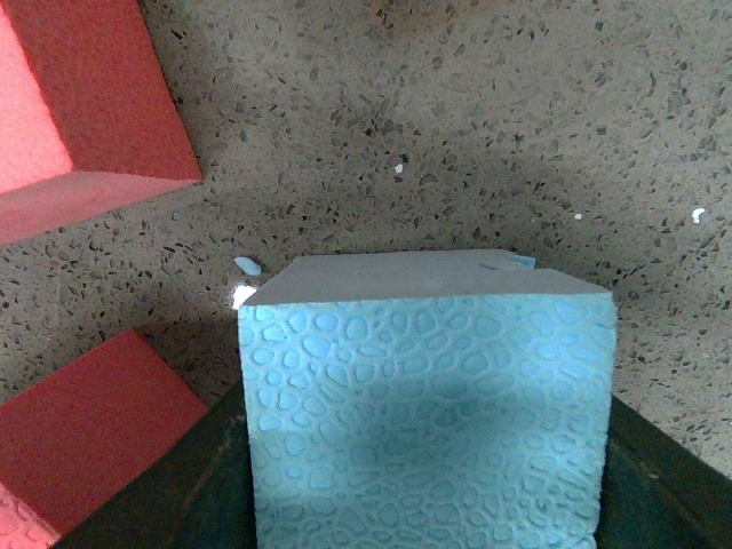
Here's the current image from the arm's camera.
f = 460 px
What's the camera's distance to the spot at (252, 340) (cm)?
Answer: Approx. 6.8 cm
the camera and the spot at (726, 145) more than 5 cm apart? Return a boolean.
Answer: True
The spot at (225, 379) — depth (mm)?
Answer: Approx. 132 mm
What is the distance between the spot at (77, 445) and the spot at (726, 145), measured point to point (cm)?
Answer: Approx. 17.4 cm
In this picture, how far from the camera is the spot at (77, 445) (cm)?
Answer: Approx. 8.8 cm
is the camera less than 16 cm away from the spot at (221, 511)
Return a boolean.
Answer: True
